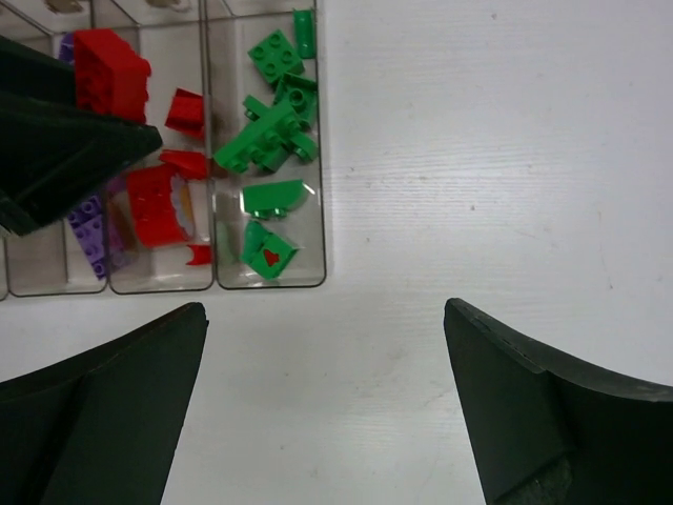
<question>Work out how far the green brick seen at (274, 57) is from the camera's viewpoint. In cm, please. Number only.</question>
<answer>32.0</answer>
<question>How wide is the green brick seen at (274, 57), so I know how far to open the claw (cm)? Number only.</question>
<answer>3.1</answer>
